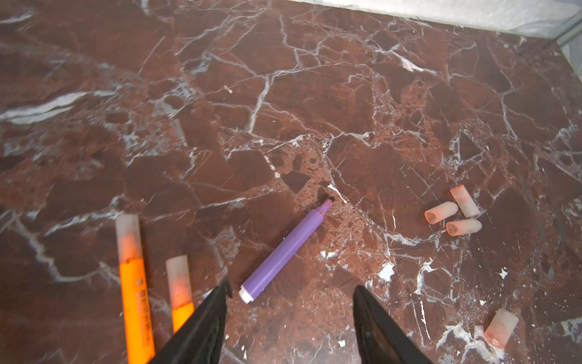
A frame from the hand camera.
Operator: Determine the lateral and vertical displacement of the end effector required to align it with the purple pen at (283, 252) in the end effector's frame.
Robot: 4 mm left, 49 mm down
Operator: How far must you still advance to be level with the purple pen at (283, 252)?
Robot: 77 mm
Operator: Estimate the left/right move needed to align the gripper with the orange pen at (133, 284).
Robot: 119 mm left
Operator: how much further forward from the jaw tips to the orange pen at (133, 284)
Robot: 47 mm
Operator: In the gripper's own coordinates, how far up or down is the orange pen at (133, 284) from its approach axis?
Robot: 48 mm down
